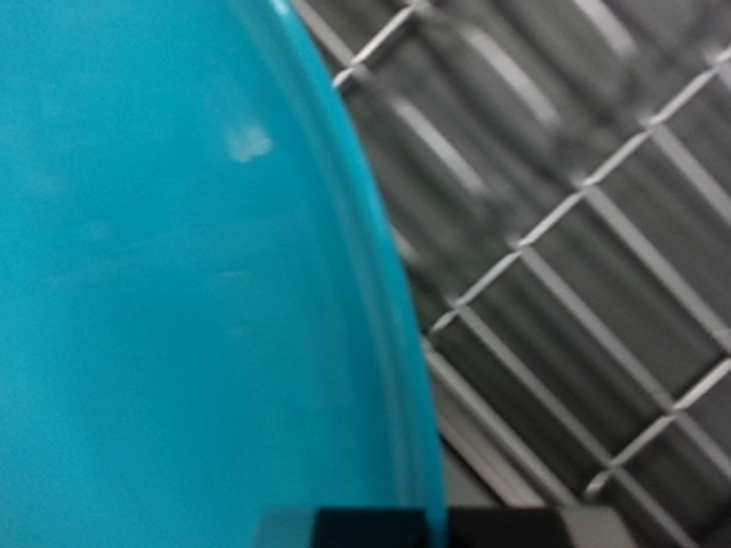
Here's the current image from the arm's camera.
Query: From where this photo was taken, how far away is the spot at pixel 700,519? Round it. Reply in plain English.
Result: The distance between the lens and the spot at pixel 700,519 is 0.27 m.
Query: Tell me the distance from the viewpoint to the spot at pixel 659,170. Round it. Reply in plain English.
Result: From where the picture was taken, the spot at pixel 659,170 is about 0.27 m away.
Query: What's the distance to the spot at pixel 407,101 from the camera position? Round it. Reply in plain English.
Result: The distance between the lens and the spot at pixel 407,101 is 0.27 m.
